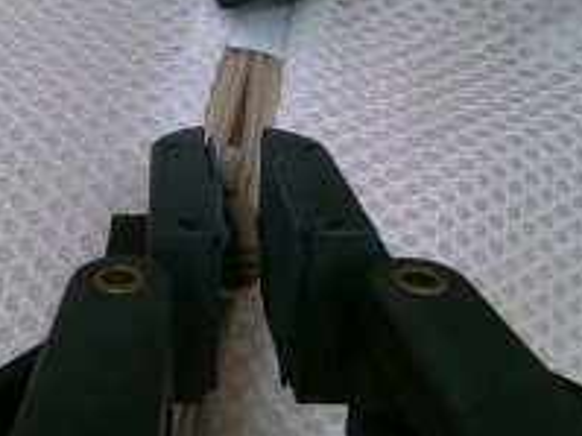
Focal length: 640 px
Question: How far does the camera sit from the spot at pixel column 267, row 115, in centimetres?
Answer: 12.5

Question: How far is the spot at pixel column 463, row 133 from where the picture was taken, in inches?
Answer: 5.4

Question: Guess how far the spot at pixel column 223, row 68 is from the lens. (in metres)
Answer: 0.126

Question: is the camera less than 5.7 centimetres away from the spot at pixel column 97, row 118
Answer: nope

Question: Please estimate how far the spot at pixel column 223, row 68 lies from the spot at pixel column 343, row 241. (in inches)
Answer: 2.5

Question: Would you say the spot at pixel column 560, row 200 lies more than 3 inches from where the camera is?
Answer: yep

